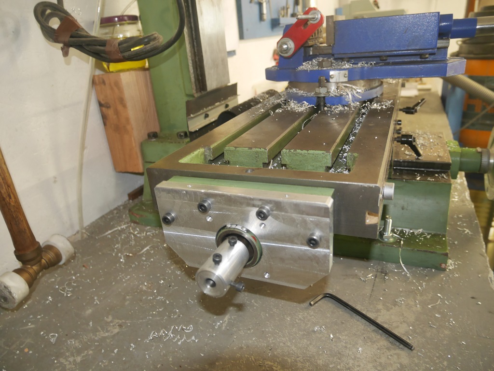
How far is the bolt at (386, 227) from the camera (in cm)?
43.3
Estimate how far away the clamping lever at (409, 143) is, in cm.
44.8
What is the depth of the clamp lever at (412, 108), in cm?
58.8
